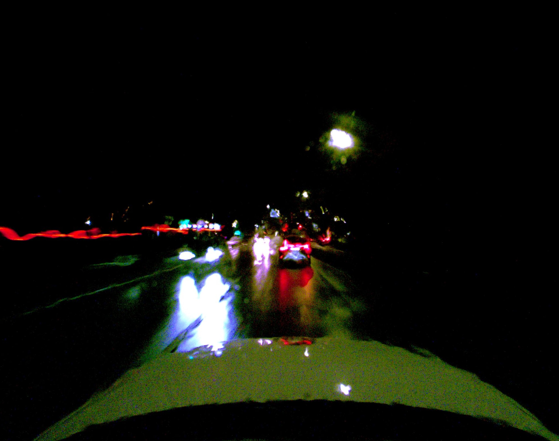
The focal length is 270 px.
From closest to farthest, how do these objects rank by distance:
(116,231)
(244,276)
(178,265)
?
(244,276)
(178,265)
(116,231)

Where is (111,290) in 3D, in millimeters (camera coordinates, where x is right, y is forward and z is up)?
(-4908, 8102, -2017)

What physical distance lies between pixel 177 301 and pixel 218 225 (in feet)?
223

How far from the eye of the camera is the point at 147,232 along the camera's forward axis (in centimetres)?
2637

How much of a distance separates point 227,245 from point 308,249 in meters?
4.33

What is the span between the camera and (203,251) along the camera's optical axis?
13185mm

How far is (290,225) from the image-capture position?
35.7 m

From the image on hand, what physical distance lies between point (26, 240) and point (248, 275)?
1029cm

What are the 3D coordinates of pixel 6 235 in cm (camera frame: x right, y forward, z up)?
(-1040, 1085, -57)

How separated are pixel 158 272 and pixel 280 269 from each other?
5444mm

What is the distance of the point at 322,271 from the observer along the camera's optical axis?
11690mm

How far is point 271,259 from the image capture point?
1353cm

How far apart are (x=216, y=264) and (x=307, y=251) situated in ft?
14.9

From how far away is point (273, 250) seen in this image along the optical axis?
13636mm

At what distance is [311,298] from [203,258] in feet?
25.8

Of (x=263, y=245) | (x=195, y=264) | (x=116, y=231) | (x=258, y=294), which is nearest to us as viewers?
(x=258, y=294)

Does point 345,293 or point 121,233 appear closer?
point 345,293

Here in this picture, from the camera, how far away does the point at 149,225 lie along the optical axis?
87.4 feet

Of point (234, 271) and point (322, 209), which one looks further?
point (322, 209)

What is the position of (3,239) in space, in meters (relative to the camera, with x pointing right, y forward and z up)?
(-10.39, 10.71, -0.71)

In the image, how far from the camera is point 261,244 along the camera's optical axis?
4771 centimetres

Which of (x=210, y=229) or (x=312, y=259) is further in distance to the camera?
(x=210, y=229)

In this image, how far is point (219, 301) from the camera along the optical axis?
647 cm
